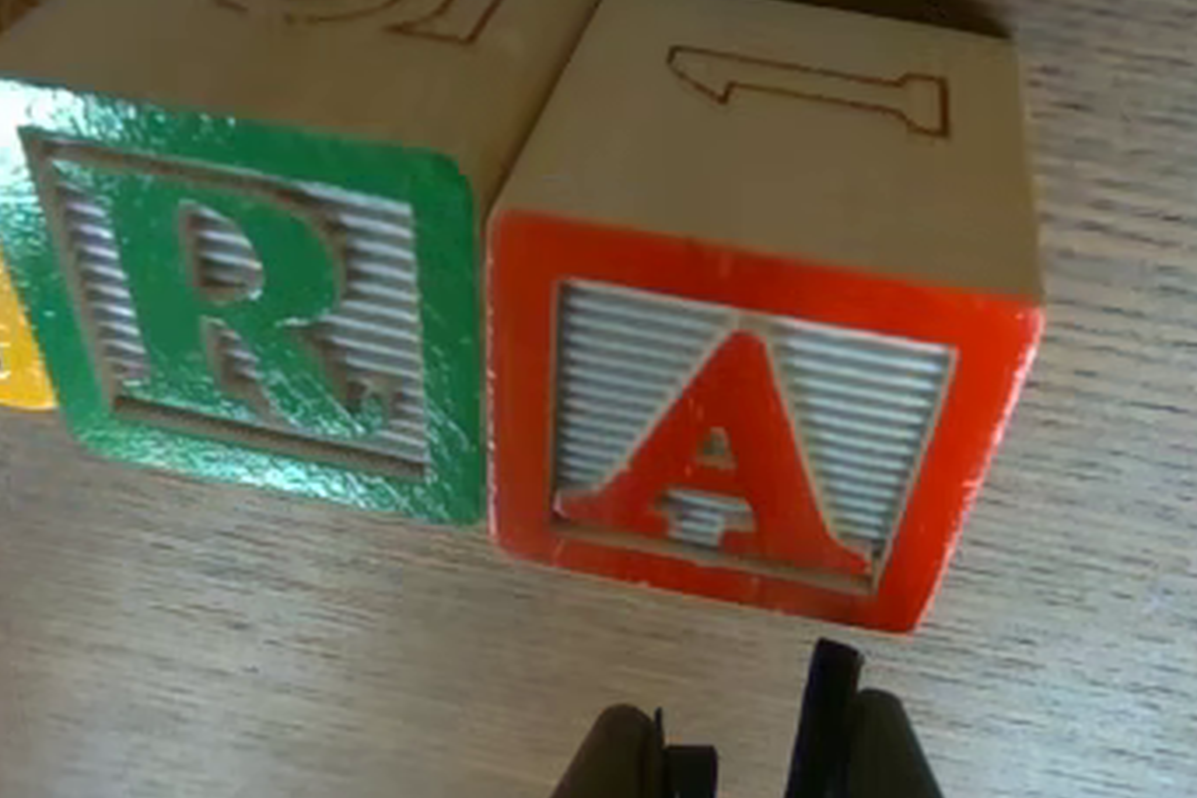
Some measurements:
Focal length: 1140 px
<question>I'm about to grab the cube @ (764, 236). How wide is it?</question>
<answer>0.03 meters.</answer>
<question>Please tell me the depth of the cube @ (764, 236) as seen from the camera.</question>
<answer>0.06 meters.</answer>
